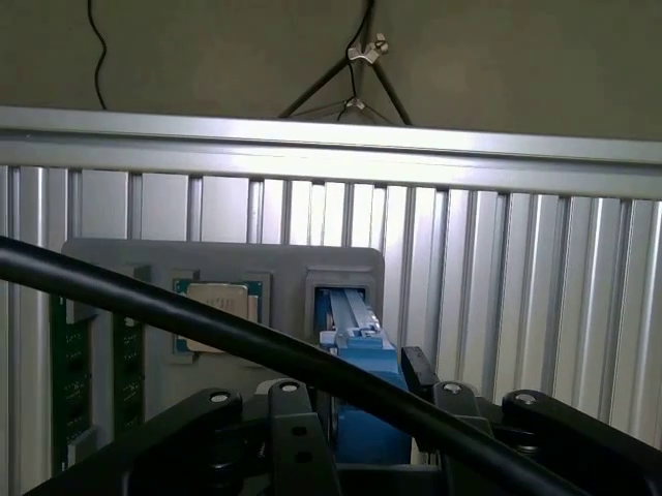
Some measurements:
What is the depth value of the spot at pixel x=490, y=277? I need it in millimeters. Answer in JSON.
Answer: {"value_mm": 268}
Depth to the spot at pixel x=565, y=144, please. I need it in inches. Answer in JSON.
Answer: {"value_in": 10.3}
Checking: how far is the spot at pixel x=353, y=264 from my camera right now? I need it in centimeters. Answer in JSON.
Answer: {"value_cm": 25.7}
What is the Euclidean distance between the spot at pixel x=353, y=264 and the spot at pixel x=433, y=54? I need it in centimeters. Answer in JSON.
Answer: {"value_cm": 104.2}
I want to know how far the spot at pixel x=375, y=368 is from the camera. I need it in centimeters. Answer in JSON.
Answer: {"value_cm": 10.1}
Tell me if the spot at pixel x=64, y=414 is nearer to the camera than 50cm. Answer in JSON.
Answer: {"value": true}
